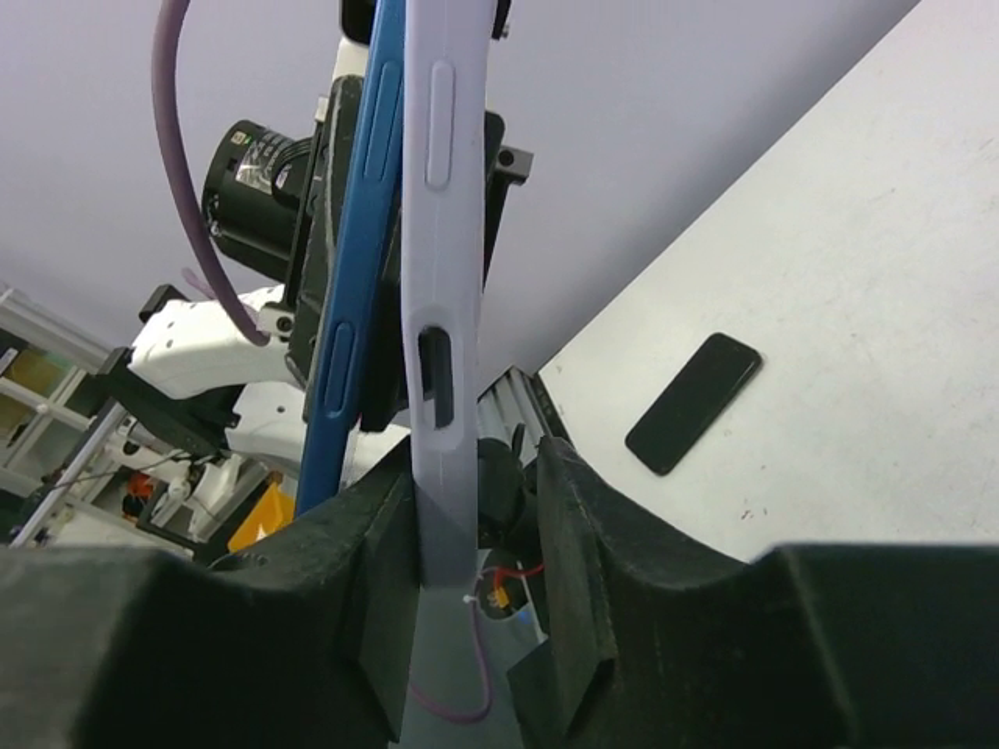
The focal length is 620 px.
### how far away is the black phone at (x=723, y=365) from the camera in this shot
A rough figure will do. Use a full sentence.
Looking through the camera, the black phone at (x=723, y=365) is about 58 centimeters away.

